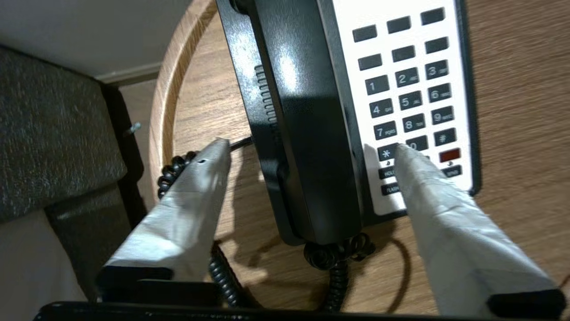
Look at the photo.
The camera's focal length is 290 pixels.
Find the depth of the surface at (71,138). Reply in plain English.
The surface at (71,138) is at a depth of 0.567 metres.
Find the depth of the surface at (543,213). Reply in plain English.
The surface at (543,213) is at a depth of 0.269 metres.
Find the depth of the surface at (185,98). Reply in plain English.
The surface at (185,98) is at a depth of 0.231 metres.
